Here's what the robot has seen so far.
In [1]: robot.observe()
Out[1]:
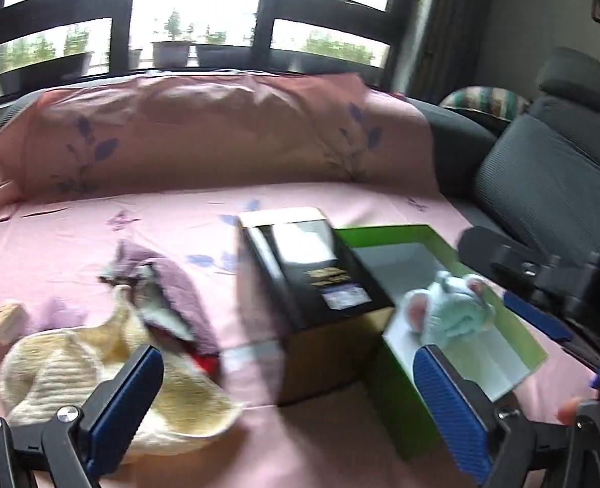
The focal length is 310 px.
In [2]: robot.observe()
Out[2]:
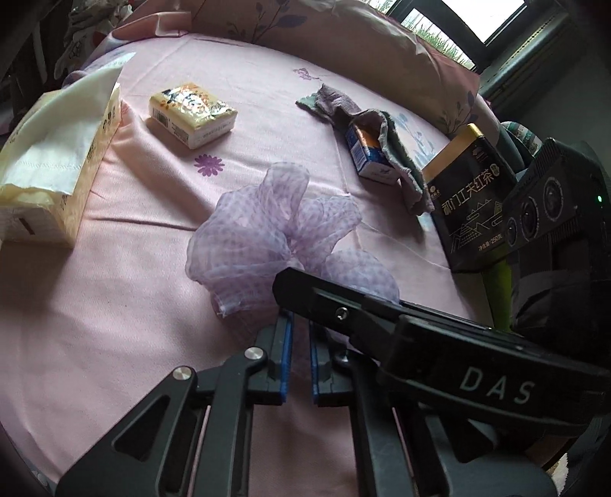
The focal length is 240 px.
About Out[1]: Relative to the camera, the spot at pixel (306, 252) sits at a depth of 27 centimeters.
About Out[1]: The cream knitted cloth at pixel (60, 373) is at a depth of 20 centimeters.
